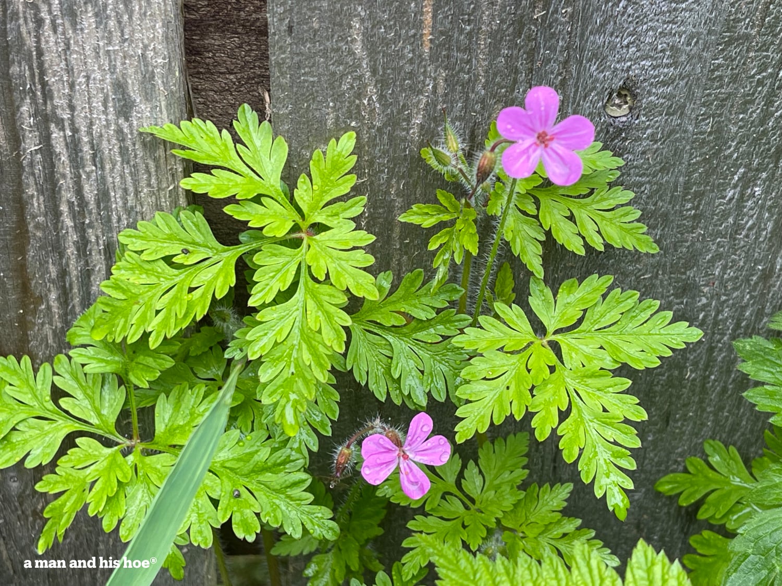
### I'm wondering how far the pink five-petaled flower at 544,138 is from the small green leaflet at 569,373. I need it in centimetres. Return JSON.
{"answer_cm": 4.6}

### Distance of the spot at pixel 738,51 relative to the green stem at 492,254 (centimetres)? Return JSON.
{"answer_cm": 6.4}

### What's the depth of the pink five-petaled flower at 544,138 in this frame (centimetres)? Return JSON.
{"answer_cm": 14.0}

